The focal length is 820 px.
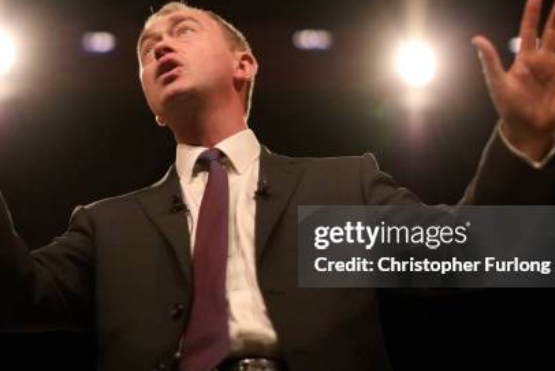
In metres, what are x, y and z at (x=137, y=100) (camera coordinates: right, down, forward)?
(-0.58, -0.35, 3.35)

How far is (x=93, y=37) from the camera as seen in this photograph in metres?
3.27

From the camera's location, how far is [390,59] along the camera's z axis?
3372mm

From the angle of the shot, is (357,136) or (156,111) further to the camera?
(357,136)

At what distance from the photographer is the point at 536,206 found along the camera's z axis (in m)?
1.55

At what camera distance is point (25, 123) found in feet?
11.0

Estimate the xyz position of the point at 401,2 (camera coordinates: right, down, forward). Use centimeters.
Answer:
(50, -74, 331)

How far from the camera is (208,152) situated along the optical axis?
1995 millimetres

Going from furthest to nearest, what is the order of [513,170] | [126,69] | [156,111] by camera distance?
[126,69] > [156,111] > [513,170]

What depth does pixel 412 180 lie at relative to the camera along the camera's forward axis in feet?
11.4

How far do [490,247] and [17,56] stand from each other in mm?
2273

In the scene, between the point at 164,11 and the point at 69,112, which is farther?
the point at 69,112

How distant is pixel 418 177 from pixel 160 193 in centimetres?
173

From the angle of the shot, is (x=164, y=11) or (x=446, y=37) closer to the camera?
(x=164, y=11)

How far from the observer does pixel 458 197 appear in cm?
353

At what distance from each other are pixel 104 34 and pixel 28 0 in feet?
1.08

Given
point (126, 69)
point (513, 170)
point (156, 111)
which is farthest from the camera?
point (126, 69)

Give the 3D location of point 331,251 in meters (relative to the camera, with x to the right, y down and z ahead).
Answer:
(0.12, 0.14, 1.81)

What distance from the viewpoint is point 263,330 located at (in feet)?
5.48

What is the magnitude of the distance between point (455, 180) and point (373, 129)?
0.41m

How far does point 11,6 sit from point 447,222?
2179 millimetres

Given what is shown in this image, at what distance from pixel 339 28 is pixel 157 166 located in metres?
0.94

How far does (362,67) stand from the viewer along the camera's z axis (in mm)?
3398
